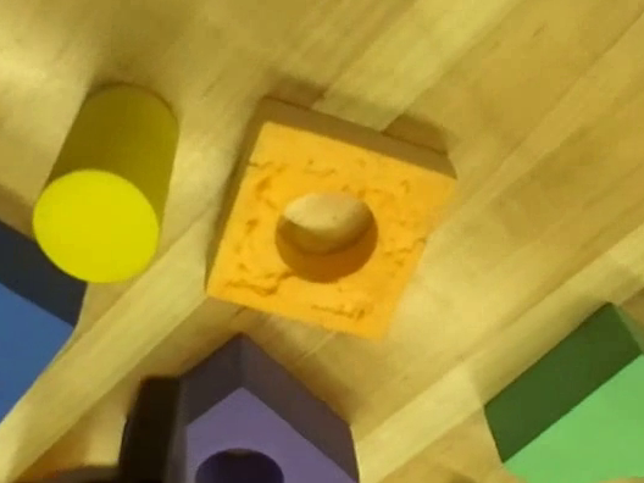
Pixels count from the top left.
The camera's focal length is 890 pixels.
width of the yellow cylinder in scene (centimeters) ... 3.6
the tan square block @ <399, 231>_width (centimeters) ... 7.4
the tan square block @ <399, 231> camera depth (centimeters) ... 32.9
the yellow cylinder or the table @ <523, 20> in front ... yellow cylinder
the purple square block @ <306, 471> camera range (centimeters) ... 37.4
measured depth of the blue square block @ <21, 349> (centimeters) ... 33.8
